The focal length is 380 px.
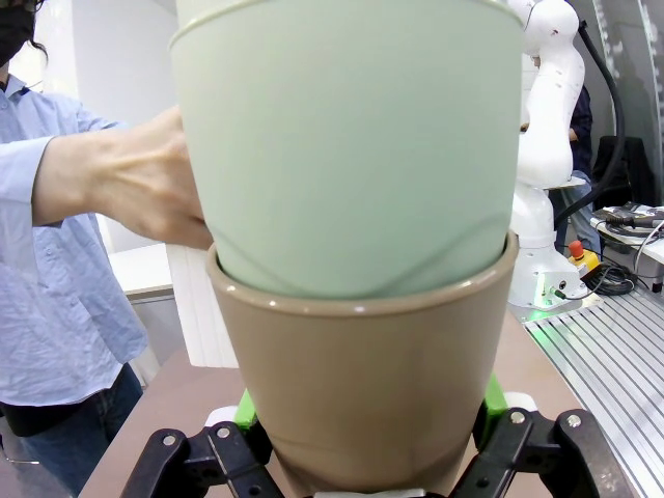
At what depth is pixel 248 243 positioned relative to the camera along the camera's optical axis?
0.231 feet

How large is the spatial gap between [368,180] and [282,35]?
27mm

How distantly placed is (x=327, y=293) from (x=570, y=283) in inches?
36.83

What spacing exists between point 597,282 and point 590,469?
0.962 m

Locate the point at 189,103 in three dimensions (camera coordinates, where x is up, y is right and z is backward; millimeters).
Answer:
(29, -26, -64)

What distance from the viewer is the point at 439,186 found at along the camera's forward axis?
6.2cm

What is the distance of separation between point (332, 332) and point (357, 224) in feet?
0.066

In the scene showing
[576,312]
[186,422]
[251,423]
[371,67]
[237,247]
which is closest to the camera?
[371,67]

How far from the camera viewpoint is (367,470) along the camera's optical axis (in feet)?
0.279

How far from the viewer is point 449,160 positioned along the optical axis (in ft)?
0.197

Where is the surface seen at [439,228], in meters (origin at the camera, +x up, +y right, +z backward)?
(0.005, 0.021, -0.065)

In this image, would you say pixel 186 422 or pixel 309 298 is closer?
pixel 309 298

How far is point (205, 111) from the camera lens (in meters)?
0.062

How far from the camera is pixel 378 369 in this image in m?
0.070

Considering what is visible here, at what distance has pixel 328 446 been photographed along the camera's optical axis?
8.3 centimetres

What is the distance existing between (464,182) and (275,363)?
0.052 meters

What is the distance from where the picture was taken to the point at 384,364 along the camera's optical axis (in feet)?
0.229

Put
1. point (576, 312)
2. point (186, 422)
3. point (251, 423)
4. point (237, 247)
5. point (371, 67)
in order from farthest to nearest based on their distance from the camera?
point (576, 312), point (186, 422), point (251, 423), point (237, 247), point (371, 67)

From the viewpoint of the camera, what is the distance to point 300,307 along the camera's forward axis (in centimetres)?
6.7

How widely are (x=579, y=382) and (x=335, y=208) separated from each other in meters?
0.707

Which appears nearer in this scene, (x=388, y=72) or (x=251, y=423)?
(x=388, y=72)

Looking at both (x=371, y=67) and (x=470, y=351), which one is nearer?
(x=371, y=67)

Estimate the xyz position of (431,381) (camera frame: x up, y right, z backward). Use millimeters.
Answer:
(-26, 22, -74)
